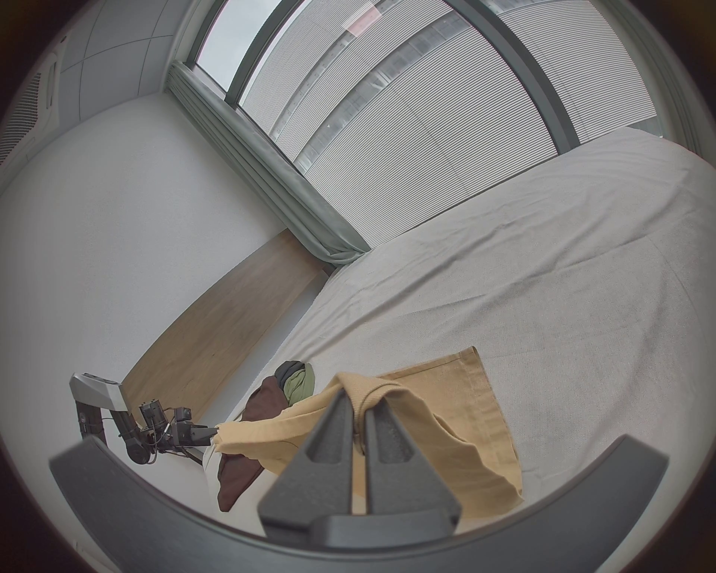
Input: Not the pixel distance, the real one: how far is the spot at pixel column 435, row 269 from the spot at pixel column 438, row 212 (meters)? Number only.
Output: 0.656
Input: Which has the larger distance to the camera, the spot at pixel column 225, row 246 or the spot at pixel column 245, row 400?
Output: spot at pixel column 225, row 246
Input: ok so the spot at pixel column 416, row 129 and the spot at pixel column 438, row 212, which one is further away from the camera in this shot
Output: spot at pixel column 438, row 212
Input: How far from the spot at pixel column 262, row 121 is the spot at pixel column 225, row 246 (meters)? Number only.
Output: 0.917
